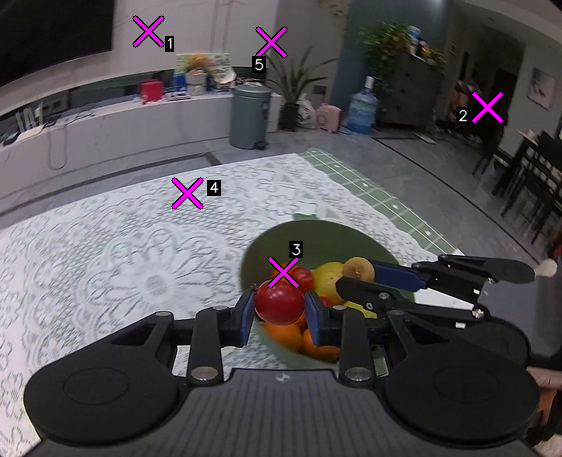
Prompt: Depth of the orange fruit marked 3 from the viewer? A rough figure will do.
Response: 321 mm.

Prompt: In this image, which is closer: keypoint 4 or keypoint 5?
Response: That's keypoint 4.

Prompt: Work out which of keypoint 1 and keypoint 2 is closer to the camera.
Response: That would be keypoint 1.

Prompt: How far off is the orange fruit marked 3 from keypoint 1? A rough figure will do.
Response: Roughly 1793 mm in a straight line.

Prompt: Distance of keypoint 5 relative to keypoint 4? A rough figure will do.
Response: It comes to 1860 mm.

